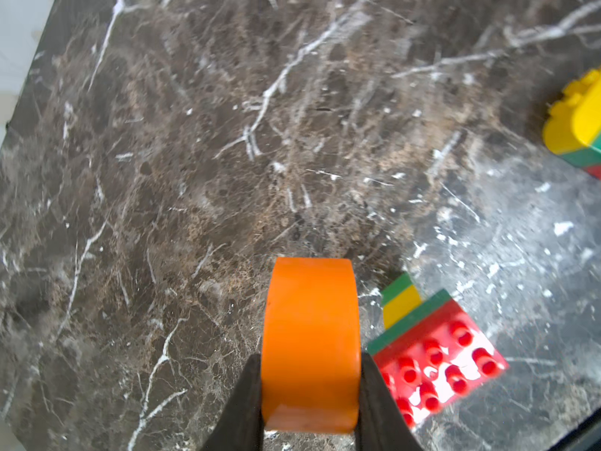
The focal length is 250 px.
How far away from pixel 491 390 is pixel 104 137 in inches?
19.36

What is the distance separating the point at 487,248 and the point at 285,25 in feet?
0.89

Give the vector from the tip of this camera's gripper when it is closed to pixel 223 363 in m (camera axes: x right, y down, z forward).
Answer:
(-0.093, 0.101, 0.202)

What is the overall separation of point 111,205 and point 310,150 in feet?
0.87

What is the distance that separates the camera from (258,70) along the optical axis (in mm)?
260

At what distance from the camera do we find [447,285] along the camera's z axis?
226 millimetres

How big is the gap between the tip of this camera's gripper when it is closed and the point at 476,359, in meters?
0.09

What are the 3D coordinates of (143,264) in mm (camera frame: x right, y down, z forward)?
(-195, 45, 319)

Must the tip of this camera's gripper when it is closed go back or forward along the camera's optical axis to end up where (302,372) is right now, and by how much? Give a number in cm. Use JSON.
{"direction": "back", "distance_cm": 1.9}

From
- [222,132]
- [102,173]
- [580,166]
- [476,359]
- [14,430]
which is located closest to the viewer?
[476,359]

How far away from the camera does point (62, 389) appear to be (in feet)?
1.23

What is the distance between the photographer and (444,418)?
0.23m

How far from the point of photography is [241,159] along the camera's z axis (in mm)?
272

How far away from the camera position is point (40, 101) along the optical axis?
347 mm

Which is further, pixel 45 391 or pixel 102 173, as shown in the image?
pixel 45 391

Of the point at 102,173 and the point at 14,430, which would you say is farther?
the point at 14,430

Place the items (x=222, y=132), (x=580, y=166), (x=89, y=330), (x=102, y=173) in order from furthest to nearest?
(x=89, y=330) > (x=102, y=173) > (x=222, y=132) > (x=580, y=166)

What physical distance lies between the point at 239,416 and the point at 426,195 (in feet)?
0.72

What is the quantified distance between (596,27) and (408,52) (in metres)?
0.13

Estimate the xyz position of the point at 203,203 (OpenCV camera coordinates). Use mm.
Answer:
(-110, -24, 289)

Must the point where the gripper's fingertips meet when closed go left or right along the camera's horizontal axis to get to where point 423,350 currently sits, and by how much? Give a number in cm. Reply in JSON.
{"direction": "right", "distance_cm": 6.0}

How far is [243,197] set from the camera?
0.28m

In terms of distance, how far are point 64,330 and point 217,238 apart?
28.3 cm

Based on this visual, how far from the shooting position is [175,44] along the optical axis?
0.28 meters

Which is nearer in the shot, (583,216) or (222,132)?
(583,216)

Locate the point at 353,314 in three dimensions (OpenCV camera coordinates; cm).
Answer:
(1.7, 2.7, 8.2)

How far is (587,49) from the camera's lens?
187 millimetres
